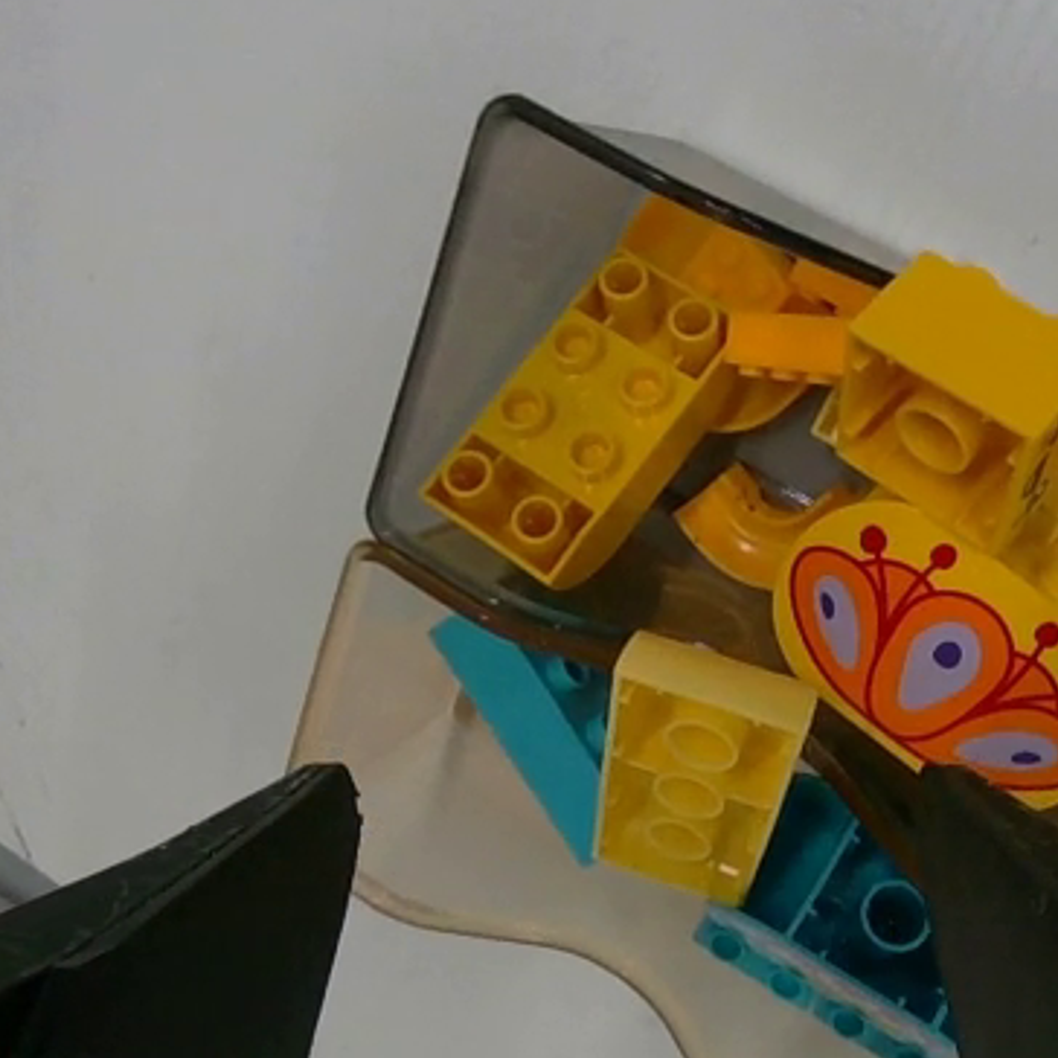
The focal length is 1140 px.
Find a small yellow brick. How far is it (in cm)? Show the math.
Location: (707, 765)
Edge pixels: (605, 739), (783, 801)
Apparent size = sqrt((783 - 605)^2 + (801 - 739)^2) = 188 px
True size: about 3.2 cm
Depth = focal length * true size / apparent size = 1140 * 3.2 / 188 = 19.4 cm
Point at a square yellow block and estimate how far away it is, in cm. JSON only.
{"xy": [980, 393], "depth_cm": 15.4}
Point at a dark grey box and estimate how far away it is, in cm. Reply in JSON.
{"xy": [454, 329], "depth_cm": 18.9}
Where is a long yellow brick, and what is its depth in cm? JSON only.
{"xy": [579, 434], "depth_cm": 20.5}
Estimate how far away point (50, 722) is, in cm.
37.2
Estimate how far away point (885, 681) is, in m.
0.194
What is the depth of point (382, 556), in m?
0.207
